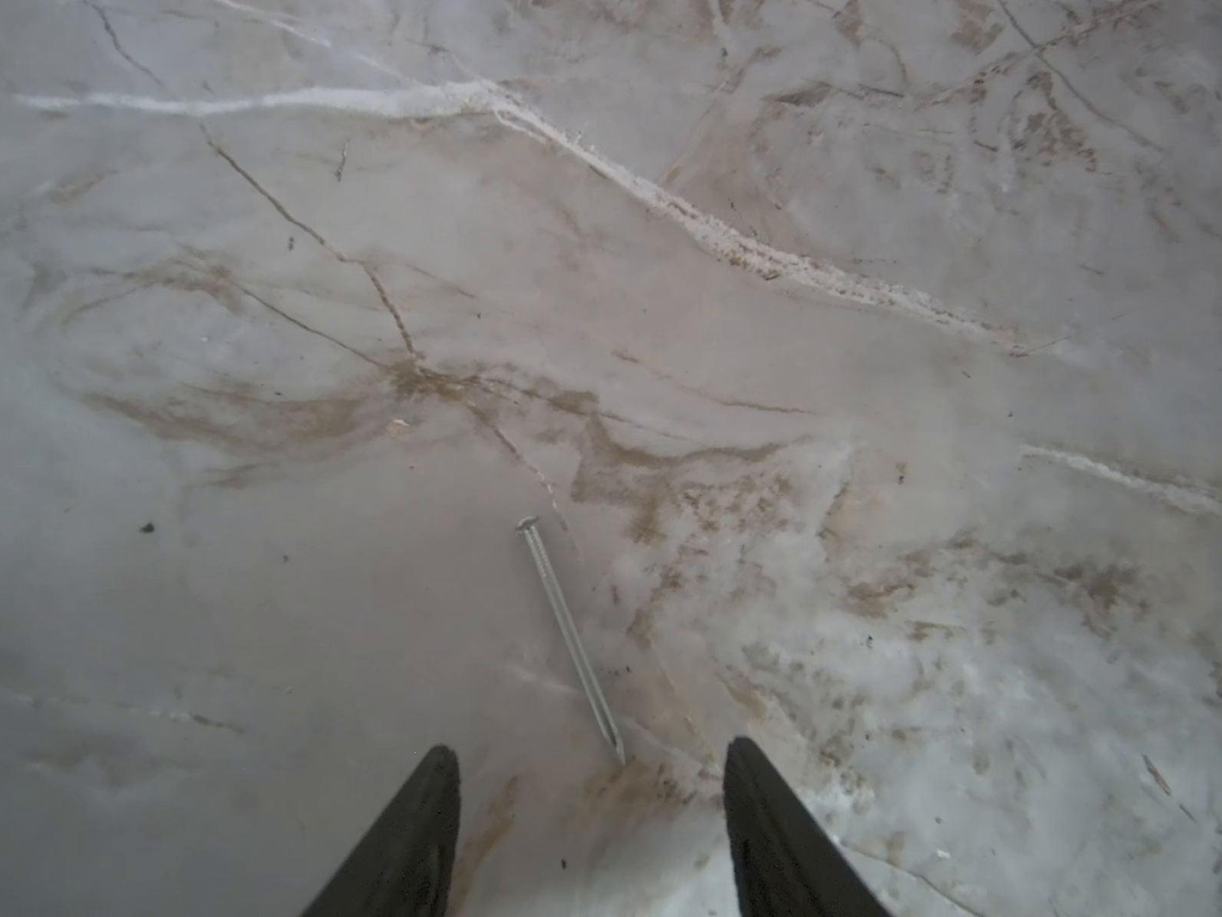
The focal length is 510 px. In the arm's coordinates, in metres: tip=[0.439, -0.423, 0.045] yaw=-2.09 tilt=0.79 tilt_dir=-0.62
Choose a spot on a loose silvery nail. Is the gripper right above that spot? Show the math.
Loose silvery nail: pixel (569, 635)
Spot straight below the gripper: (579, 742)
Error right in the image ≈ -0.003 m
Error up in the image ≈ 0.024 m
Image right, in the arm's axes = (cos(yaw), sin(yaw)) = (cos(-2.09), sin(-2.09)) = (-0.496, -0.868)
Image up, in the arm's axes = (-sin(yaw), cos(yaw)) = (0.868, -0.496)
Move = error right * image right + error up * image up = -0.003 * (-0.496, -0.868) + 0.024 * (0.868, -0.496) = (0.022, -0.009) m
Goal = tip + move = (0.439, -0.423) + (0.022, -0.009) = (0.461, -0.432) m
Distance to move = sqrt(0.022^2 + (-0.009)^2) = 0.024 m
Lined up (within 0.02 m)? 0.024 >= 0.02, so no
